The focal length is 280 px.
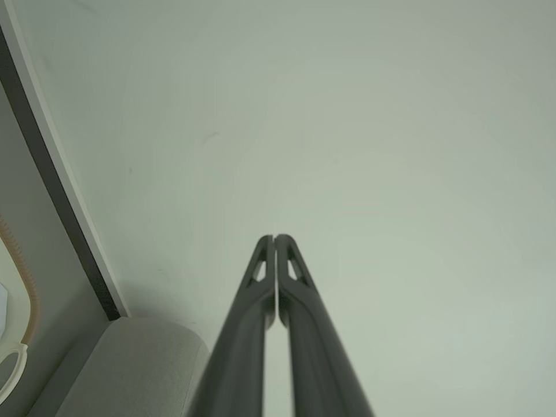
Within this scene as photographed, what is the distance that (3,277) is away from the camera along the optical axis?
0.375 m

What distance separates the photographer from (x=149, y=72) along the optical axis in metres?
0.488

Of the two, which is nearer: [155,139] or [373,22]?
[373,22]

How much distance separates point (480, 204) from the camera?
61.0 cm

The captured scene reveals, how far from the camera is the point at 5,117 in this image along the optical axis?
0.489 meters

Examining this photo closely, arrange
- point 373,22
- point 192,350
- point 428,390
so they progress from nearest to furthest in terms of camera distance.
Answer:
point 373,22 → point 192,350 → point 428,390

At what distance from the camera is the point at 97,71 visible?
1.594 feet

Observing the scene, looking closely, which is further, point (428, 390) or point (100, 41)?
point (428, 390)

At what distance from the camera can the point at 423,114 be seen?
0.528 meters

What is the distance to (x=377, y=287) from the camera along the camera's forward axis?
72.6 cm

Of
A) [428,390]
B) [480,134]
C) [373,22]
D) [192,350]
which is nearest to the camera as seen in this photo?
[373,22]

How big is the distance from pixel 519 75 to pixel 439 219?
0.973 ft

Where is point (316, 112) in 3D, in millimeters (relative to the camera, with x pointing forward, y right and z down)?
(525, 71, -174)

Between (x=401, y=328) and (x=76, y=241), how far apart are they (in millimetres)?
888

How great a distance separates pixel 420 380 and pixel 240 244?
777 mm

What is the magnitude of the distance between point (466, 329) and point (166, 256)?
0.846 m

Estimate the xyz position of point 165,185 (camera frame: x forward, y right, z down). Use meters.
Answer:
(0.591, -0.235, -0.048)

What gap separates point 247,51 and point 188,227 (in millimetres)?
378

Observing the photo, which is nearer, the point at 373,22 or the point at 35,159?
the point at 373,22

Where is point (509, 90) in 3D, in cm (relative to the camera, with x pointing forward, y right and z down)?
(50.4, 40.9, -20.9)

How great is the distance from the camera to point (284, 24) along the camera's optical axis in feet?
1.504

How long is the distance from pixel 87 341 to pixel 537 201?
3.535ft

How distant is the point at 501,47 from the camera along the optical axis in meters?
0.474
